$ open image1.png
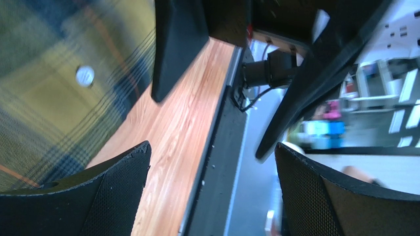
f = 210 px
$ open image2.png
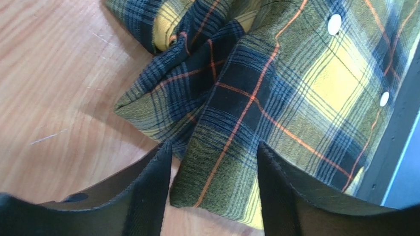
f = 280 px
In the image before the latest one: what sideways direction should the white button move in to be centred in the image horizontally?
right
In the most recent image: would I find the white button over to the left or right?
right
